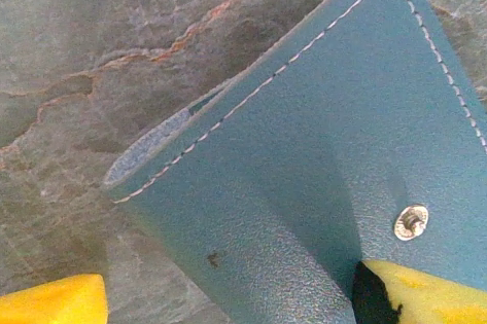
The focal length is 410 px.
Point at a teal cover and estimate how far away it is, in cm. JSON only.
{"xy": [277, 182], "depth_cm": 7.7}
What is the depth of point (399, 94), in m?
0.077
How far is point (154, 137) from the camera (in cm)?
8.9
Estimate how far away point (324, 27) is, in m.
0.070
